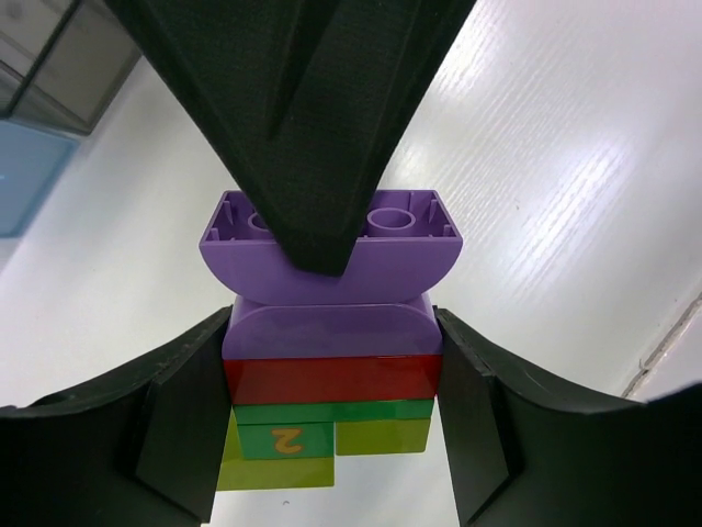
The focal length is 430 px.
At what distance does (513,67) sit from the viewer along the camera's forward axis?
24.9cm

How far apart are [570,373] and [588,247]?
7.8 cm

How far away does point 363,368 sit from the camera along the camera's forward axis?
124mm

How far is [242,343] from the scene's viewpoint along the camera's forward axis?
119 millimetres

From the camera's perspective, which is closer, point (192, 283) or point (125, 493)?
point (125, 493)

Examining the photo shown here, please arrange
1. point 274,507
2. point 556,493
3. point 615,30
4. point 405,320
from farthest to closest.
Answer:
1. point 274,507
2. point 615,30
3. point 405,320
4. point 556,493

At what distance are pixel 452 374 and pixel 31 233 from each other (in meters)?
0.277

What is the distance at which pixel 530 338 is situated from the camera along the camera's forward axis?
26.2 centimetres

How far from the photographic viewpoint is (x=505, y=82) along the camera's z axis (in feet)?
0.821

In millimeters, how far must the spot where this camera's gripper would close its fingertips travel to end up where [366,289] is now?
39

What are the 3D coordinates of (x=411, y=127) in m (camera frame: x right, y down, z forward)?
(0.033, -0.080, 0.253)

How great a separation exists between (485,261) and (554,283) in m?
0.044

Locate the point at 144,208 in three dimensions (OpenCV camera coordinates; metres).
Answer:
(-0.129, -0.034, 0.262)

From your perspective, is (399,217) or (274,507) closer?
(399,217)

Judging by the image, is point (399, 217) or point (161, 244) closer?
point (399, 217)

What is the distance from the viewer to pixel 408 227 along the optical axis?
113 millimetres

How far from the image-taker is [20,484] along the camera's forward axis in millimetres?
54

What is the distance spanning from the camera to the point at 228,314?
138mm

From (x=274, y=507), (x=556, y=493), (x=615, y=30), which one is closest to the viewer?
(x=556, y=493)

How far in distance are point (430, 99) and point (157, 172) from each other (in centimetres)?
17.0

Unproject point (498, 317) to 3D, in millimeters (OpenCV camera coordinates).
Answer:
(88, 33, 262)

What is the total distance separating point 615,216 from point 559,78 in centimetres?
8.8

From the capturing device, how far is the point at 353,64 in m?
0.063

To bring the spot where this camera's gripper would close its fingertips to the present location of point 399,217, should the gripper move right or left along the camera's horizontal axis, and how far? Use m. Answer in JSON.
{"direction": "right", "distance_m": 0.020}

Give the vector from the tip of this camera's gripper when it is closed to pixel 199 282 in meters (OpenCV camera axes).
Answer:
(-0.089, -0.007, 0.115)

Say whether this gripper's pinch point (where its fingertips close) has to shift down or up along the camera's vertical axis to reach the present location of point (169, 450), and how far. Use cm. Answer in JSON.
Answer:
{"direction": "down", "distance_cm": 2.0}

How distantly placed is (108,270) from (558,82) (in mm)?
295
